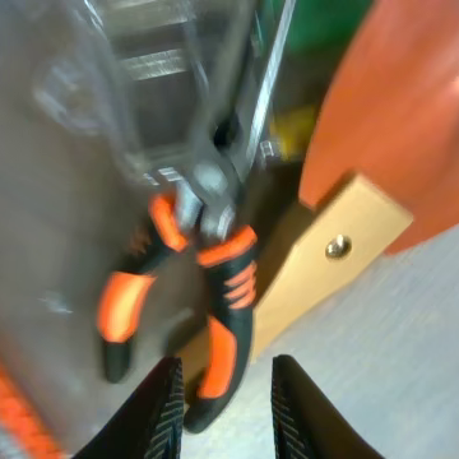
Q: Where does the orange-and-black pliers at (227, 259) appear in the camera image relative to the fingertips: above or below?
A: above
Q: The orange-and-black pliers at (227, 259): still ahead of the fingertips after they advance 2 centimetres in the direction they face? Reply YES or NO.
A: YES
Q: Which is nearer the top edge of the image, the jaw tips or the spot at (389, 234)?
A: the spot at (389, 234)
